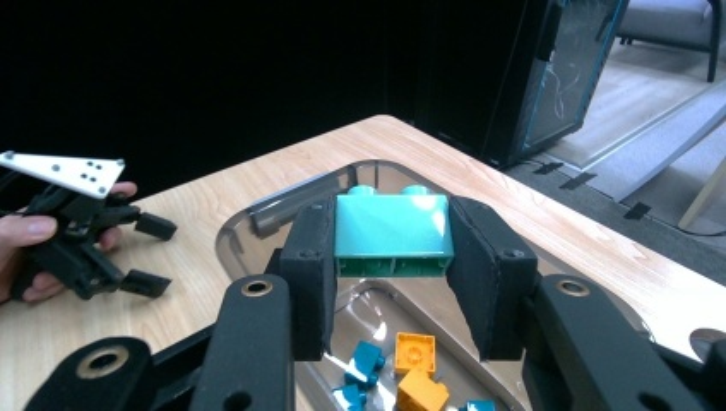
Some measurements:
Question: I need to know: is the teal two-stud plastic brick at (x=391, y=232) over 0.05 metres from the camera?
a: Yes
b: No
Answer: a

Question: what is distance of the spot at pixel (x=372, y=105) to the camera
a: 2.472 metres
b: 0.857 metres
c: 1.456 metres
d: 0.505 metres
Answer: c

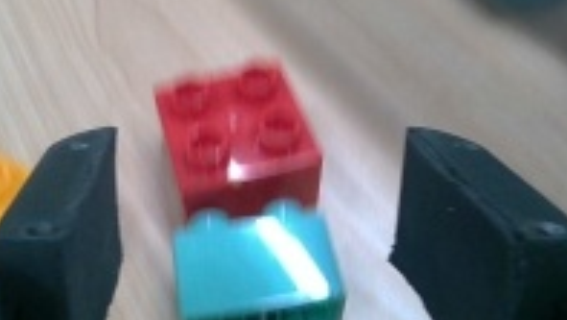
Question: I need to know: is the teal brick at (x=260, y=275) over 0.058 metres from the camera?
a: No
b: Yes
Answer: b

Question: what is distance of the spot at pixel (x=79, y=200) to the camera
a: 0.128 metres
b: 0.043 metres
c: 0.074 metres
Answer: c

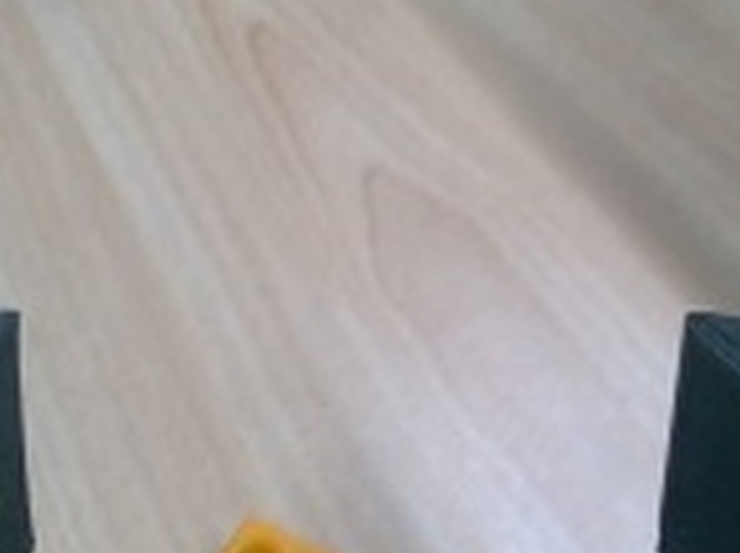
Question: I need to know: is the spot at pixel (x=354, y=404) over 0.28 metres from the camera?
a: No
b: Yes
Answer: a

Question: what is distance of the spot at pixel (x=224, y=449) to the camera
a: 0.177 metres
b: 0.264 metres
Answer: a

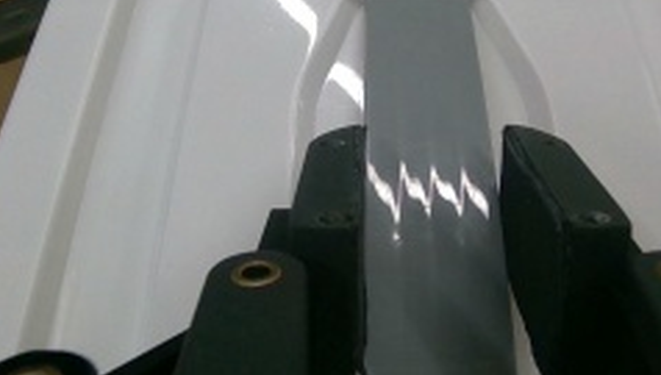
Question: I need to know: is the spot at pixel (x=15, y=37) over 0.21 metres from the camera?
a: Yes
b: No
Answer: a

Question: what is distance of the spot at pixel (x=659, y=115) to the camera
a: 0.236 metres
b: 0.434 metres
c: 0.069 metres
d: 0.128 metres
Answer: d

